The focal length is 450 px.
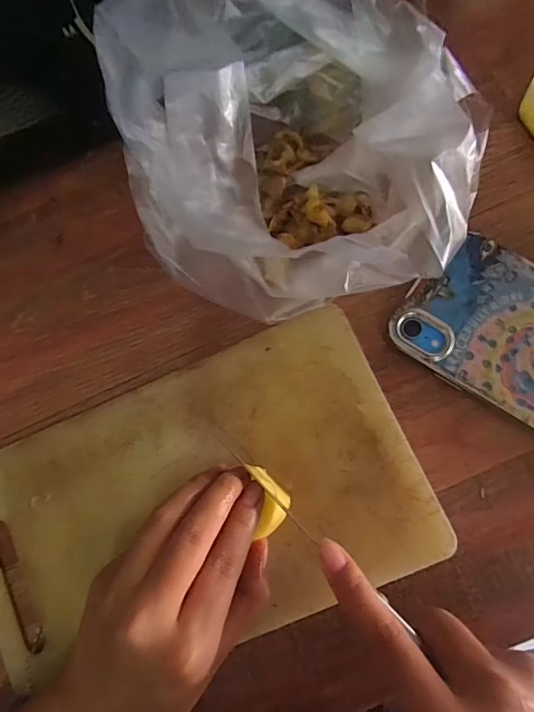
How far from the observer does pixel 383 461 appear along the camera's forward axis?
0.766 feet

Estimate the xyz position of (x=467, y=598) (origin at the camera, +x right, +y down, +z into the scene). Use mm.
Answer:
(103, 125, 221)

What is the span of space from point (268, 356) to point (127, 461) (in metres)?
0.098

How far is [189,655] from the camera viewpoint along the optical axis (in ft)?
0.522

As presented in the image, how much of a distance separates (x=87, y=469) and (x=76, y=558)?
0.049 meters

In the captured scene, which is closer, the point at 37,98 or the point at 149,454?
the point at 149,454

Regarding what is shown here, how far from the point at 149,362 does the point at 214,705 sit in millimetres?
193

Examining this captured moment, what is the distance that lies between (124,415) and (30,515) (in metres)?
0.075

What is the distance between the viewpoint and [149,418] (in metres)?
0.252

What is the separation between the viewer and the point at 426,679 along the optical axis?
150mm

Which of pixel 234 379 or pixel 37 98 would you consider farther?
pixel 37 98

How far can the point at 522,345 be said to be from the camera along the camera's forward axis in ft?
0.788

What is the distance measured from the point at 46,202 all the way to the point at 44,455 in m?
0.163

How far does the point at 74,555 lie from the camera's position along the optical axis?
0.236 metres

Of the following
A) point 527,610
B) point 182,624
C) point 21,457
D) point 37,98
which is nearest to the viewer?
point 182,624

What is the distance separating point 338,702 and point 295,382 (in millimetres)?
166

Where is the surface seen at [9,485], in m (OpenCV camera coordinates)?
(-0.144, 0.073, 0.243)

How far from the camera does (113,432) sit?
252 mm

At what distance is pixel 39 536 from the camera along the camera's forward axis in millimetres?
237

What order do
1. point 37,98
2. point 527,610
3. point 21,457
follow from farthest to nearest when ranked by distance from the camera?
point 37,98 → point 21,457 → point 527,610

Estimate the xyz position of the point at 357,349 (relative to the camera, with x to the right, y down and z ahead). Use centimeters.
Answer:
(4.9, -0.2, 25.0)

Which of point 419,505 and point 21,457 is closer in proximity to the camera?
point 419,505

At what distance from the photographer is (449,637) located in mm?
167
